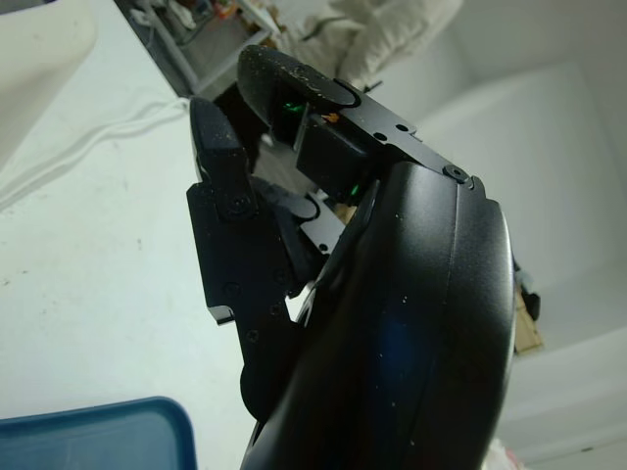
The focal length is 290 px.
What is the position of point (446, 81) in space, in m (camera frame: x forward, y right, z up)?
(2.745, 1.342, 1.388)

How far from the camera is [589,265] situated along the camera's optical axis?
255.8 cm

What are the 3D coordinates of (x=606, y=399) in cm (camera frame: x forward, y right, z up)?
(225.2, 245.1, -136.4)

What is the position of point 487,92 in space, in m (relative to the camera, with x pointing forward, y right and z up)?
(2.630, 1.659, 1.237)

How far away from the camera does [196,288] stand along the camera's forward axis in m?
0.325

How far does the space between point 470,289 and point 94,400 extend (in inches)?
9.78

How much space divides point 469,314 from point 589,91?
3443 mm

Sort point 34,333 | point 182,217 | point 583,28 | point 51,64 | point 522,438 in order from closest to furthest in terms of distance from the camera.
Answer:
point 51,64, point 34,333, point 182,217, point 583,28, point 522,438

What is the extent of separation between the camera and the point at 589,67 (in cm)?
228.8

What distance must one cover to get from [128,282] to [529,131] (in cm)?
327.2

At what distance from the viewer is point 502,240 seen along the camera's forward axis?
71mm

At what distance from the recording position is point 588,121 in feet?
7.812

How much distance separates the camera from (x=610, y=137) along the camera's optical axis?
7.668 ft

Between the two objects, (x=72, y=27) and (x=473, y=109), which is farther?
(x=473, y=109)

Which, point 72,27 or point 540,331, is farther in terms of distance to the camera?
point 540,331

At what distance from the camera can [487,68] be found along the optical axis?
8.513ft

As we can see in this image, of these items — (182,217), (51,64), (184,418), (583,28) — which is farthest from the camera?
(583,28)

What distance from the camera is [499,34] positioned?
2503 mm

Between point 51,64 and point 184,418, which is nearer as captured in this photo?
point 51,64

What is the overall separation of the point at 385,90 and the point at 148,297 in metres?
3.210

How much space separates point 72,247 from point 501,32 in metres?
3.409

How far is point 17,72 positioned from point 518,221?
10.930 feet

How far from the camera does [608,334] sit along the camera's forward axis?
85.30 inches
